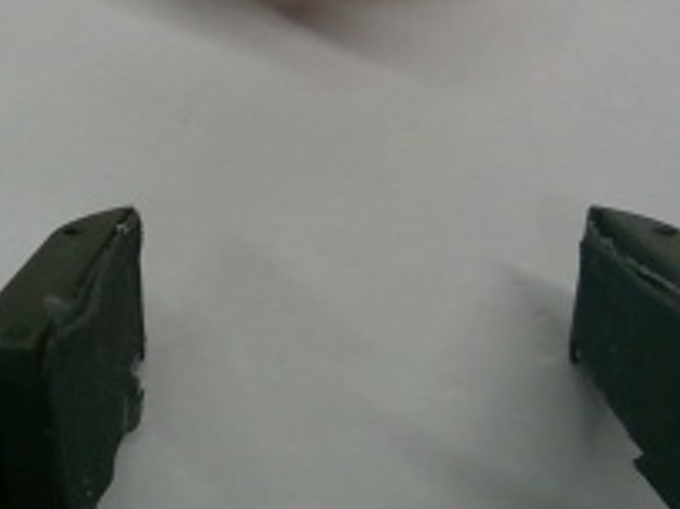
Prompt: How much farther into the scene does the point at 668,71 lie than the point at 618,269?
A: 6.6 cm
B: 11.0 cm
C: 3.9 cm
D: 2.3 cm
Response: A: 6.6 cm

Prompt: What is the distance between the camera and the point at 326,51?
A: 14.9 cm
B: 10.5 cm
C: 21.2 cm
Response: A: 14.9 cm

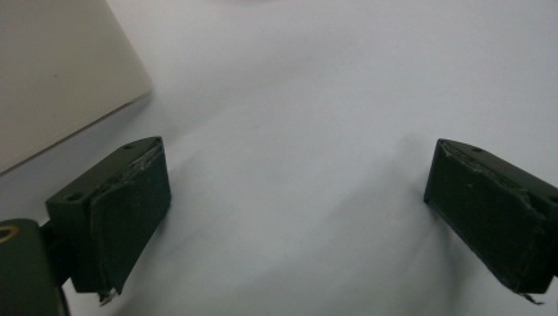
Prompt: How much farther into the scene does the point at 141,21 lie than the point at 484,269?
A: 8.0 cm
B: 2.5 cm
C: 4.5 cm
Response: C: 4.5 cm

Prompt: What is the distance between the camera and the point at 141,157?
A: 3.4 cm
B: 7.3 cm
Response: B: 7.3 cm

